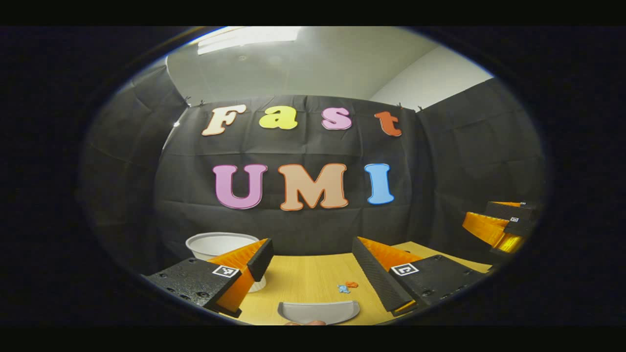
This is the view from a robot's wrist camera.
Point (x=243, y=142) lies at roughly 83.8 cm from the camera.
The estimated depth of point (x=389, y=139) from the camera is 91.9 cm.
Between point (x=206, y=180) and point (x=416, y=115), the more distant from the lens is point (x=416, y=115).
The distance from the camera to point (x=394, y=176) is 86.0 cm.
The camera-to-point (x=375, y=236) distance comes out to 80.5 cm.
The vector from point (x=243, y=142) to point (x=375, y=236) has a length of 99.7 cm.
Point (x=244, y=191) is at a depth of 78.2 cm.
